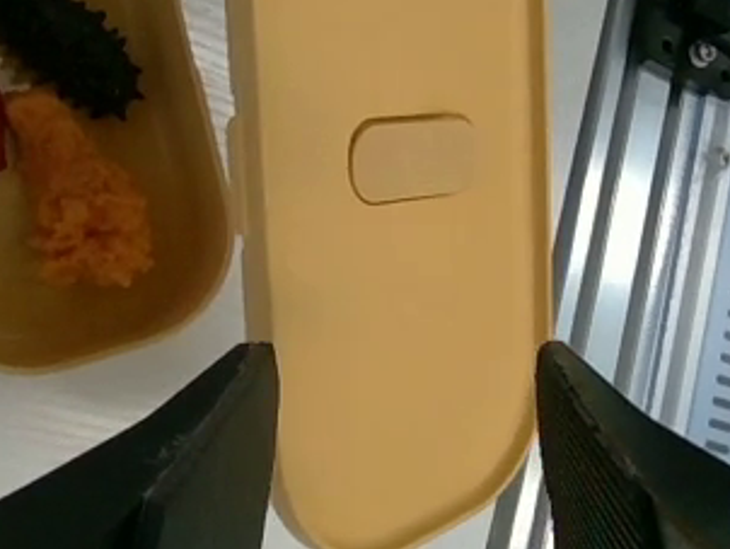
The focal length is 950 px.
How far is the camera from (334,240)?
0.675 feet

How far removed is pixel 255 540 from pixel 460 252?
119mm

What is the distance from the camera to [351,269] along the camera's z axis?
0.689 feet

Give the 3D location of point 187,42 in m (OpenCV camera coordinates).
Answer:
(-0.057, -0.075, 0.305)

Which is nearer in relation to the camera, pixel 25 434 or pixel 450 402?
pixel 450 402

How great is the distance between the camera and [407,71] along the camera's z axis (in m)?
0.22

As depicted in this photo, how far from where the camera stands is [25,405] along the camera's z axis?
32.1cm

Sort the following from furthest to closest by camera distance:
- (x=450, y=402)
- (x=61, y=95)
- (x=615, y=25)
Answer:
(x=615, y=25), (x=61, y=95), (x=450, y=402)

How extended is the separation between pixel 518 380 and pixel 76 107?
0.17 m

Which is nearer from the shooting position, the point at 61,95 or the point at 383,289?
the point at 383,289

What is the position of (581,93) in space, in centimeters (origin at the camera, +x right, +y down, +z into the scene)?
(10.1, -8.5, 43.5)

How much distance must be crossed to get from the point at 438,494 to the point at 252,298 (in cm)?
7.9

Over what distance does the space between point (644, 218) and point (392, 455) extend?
0.874ft

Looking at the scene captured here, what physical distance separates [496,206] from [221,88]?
0.15m

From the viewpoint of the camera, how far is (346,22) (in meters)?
0.20

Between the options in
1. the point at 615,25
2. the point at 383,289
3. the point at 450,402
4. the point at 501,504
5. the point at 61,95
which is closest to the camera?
the point at 383,289

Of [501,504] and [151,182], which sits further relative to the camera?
[501,504]

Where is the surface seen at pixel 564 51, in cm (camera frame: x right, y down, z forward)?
(9.2, -10.3, 43.0)

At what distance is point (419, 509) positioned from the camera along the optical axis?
0.768 ft

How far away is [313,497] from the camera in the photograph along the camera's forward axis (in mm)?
207

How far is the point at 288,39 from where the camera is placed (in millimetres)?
192

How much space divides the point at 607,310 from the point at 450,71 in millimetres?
238

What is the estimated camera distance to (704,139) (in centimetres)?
46.4
